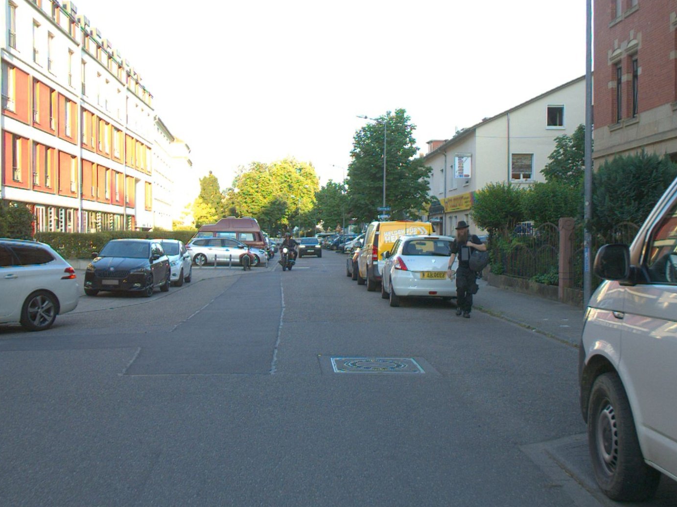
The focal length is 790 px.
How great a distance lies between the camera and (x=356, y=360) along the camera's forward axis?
924 cm

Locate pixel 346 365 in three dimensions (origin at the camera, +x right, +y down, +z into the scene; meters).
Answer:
(0.08, 1.20, 8.89)

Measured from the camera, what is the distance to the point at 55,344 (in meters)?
10.8

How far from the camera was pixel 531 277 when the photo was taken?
1971 cm

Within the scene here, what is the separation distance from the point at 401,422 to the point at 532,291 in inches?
533

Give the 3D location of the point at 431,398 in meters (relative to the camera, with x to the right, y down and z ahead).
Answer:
(0.86, 1.27, 7.34)

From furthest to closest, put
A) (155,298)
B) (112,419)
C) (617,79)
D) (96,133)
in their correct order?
(96,133) → (617,79) → (155,298) → (112,419)

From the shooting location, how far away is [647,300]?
14.2 ft

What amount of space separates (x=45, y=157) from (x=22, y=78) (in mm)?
5416

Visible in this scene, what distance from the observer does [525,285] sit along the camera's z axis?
1982 cm

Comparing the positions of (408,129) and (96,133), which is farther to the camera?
(96,133)

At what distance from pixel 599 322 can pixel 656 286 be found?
75 cm

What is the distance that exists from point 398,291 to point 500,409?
378 inches

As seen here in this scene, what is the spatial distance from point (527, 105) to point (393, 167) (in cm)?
910

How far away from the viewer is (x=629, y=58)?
2816cm

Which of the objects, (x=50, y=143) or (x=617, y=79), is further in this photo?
(x=50, y=143)

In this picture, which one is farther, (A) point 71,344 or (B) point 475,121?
(B) point 475,121

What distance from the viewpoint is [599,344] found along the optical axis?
196 inches

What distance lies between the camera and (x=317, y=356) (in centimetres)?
940

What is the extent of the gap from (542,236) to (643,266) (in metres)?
16.9

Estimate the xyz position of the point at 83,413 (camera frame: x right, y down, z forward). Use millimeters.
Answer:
(-2104, 1265, 6496)

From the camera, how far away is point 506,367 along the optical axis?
352 inches

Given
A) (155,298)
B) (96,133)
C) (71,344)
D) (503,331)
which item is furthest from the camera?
(96,133)
